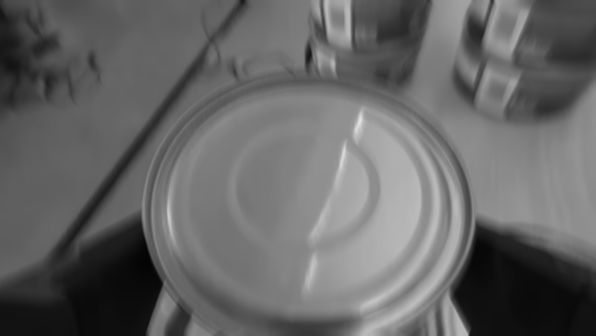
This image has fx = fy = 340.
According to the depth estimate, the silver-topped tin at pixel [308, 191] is 9.2 cm from the camera.
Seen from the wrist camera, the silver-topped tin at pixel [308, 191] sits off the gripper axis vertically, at 1.6 cm up.
